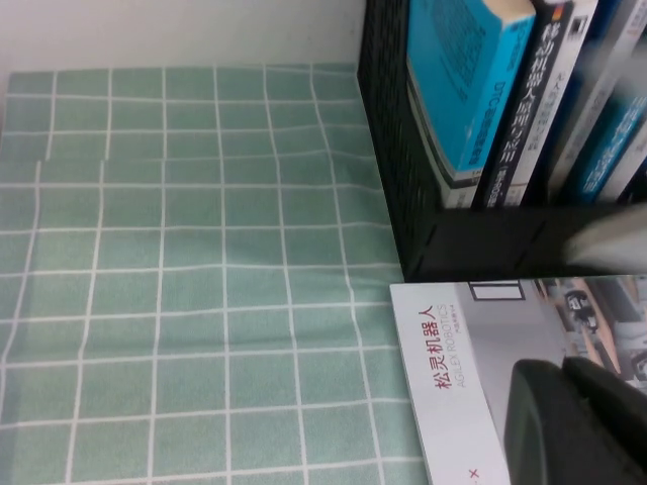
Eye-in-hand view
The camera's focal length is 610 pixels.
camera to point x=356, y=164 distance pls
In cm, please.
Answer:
57.4 cm
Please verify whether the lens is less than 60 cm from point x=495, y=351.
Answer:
yes
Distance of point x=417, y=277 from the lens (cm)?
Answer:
48.9 cm
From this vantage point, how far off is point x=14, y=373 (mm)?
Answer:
415 mm
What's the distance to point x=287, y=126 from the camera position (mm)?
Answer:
597 mm
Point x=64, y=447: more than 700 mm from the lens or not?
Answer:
no
